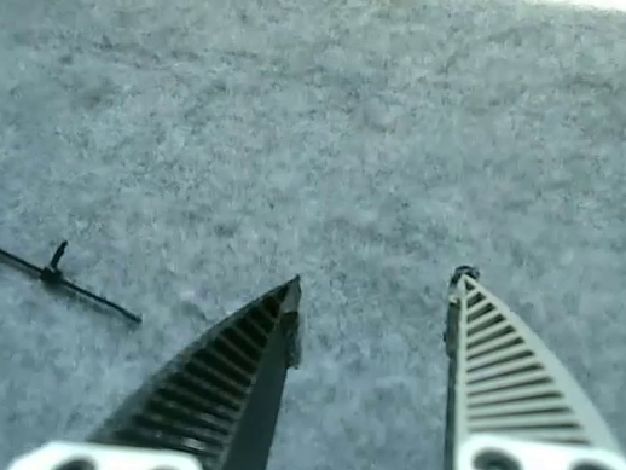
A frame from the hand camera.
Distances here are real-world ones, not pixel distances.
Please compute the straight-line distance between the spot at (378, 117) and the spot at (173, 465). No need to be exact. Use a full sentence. The real-world distance between the spot at (378, 117) and the spot at (173, 465) is approximately 136 mm.
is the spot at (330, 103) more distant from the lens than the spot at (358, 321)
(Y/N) Y
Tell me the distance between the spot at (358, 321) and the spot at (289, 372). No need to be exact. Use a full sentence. Taking depth into account, the spot at (358, 321) and the spot at (289, 372) are 24 mm apart.
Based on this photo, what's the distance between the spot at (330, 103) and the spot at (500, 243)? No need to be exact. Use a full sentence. Measured in 3D, the distance from the spot at (330, 103) to the spot at (500, 243) is 74 mm.
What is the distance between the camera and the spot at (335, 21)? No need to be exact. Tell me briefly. The camera depth at the spot at (335, 21) is 201 mm.
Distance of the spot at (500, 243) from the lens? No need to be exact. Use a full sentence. The camera's distance to the spot at (500, 243) comes out to 165 mm.
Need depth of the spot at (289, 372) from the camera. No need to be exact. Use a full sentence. In camera coordinates, the spot at (289, 372) has a depth of 157 mm.
